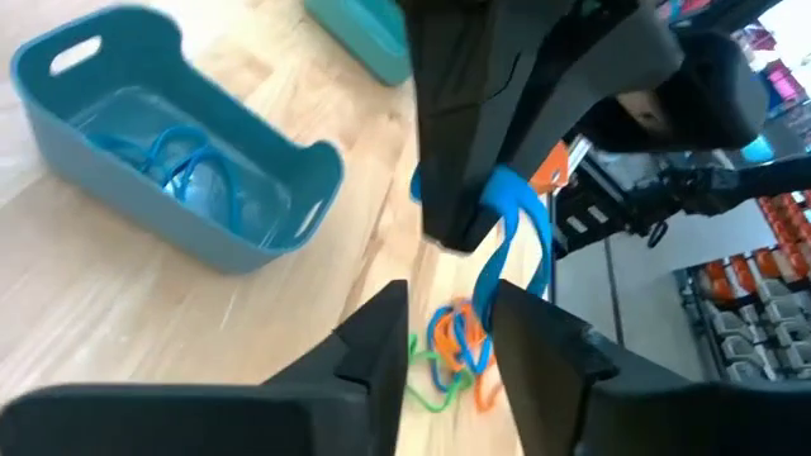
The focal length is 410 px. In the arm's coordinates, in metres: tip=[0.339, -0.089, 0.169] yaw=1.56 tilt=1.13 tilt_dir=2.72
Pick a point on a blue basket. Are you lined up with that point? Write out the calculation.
Blue basket: at (165, 151)
Where the gripper would land if it went straight down: (221, 415)
Gap right in the image ≈ -0.077 m
Gap up in the image ≈ 0.147 m
Image right, in the arm's axes = (cos(yaw), sin(yaw)) = (cos(1.56), sin(1.56)) = (0.011, 1.000)
Image up, in the arm's axes = (-sin(yaw), cos(yaw)) = (-1.000, 0.011)
Move = gap right × image right + gap up × image up = -0.077 × (0.011, 1.000) + 0.147 × (-1.000, 0.011) = (-0.148, -0.075) m
Goal = tip + move = (0.339, -0.089) + (-0.148, -0.075) = (0.191, -0.164) m
Length of the move = √((-0.148)² + (-0.075)²) = 0.166 m
Lined up (within 0.02 m)? 0.166 ≥ 0.02, so no
